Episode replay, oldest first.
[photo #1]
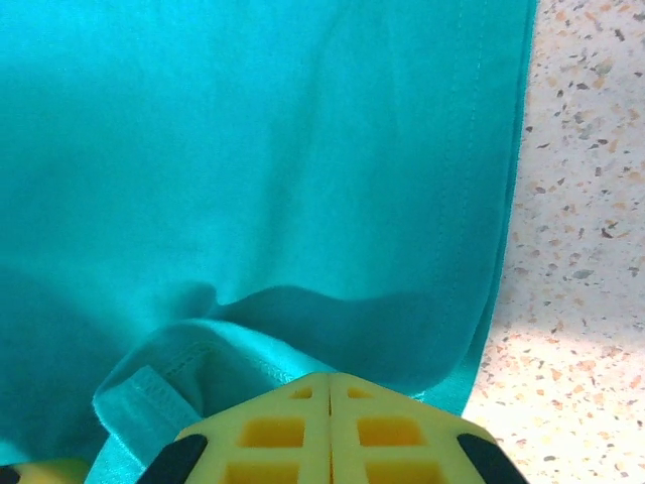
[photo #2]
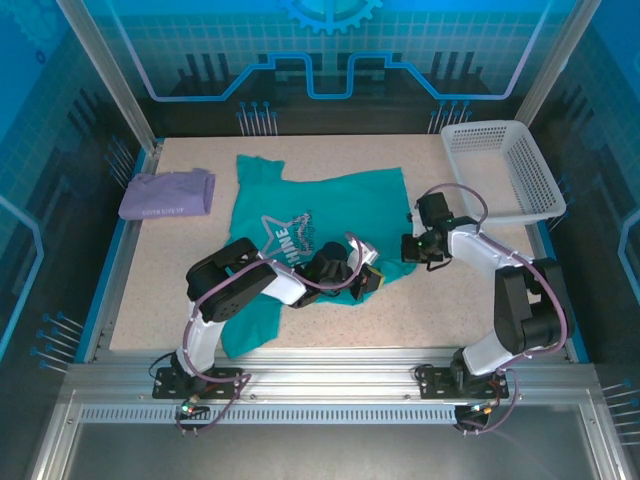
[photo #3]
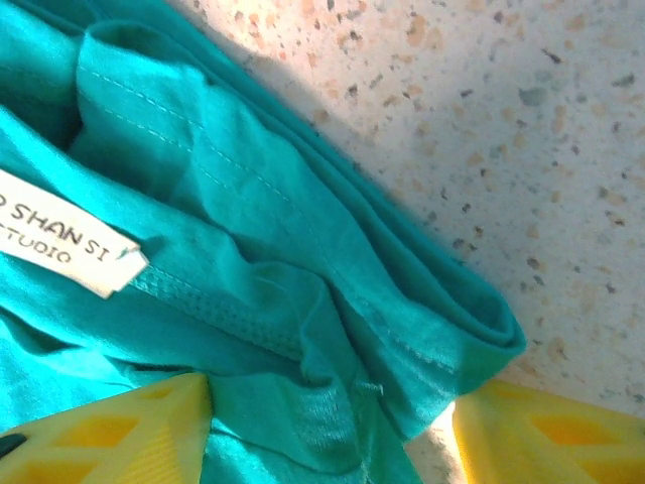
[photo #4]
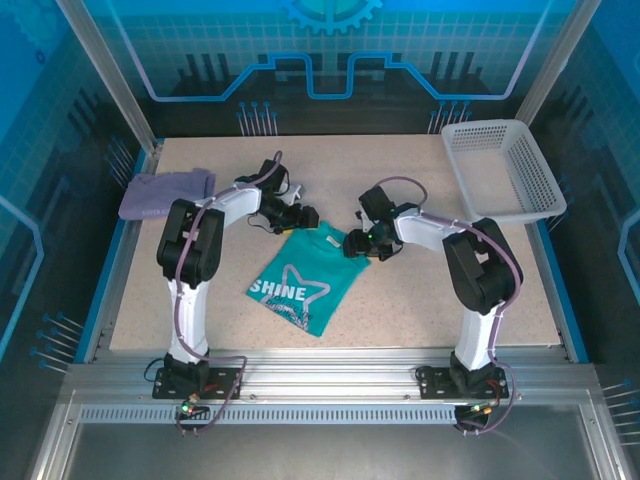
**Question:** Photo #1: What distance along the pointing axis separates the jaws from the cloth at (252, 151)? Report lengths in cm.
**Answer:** 5.7 centimetres

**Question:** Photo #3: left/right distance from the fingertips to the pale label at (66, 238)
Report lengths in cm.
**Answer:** left by 5.9 centimetres

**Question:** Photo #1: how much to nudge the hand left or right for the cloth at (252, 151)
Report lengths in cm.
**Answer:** left by 2.4 centimetres

